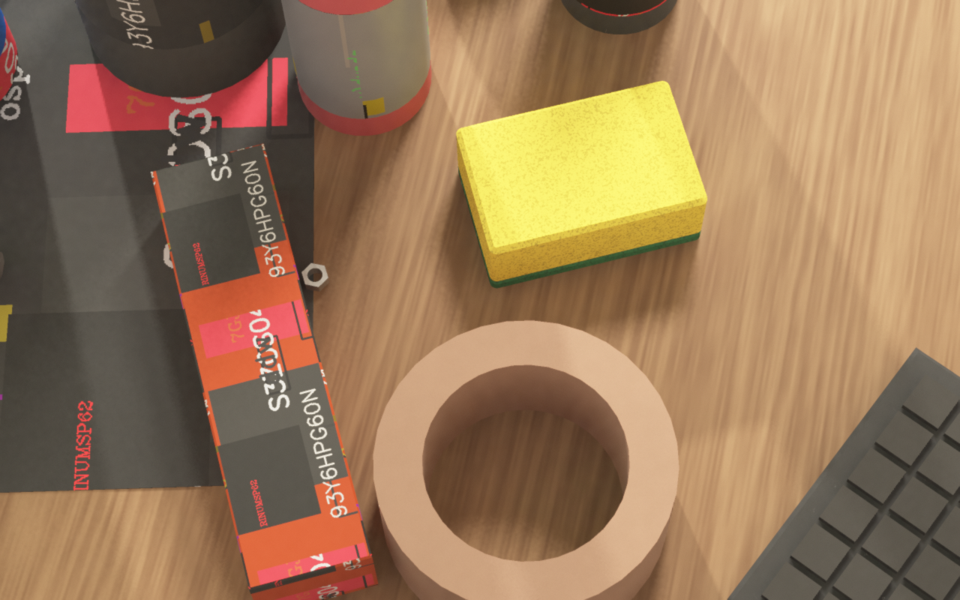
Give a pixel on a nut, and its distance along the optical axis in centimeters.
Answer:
[313,270], 81.2 centimeters

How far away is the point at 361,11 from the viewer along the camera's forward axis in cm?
75.2

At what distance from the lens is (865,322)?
31.62 inches

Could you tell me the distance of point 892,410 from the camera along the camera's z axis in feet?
2.536

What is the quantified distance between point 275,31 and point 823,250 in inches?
9.78

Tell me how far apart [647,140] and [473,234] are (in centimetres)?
8.2

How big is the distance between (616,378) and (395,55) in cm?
15.8

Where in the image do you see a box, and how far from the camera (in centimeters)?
(262, 380), 75.5 centimeters

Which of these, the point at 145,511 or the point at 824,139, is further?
the point at 824,139

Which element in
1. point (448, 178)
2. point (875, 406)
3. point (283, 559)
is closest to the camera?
point (283, 559)

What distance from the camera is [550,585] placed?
2.337ft

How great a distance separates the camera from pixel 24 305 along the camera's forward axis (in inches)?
31.94

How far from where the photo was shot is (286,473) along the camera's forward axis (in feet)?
2.428

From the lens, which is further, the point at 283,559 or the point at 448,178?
the point at 448,178

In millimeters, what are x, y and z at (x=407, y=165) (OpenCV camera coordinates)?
(-30, -56, 835)

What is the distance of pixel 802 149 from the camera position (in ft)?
2.739

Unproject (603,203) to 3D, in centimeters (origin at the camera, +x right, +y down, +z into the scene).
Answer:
(4.9, -3.8, 78.6)

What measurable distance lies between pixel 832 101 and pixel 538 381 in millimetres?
190

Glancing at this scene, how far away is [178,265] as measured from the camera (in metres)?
0.775
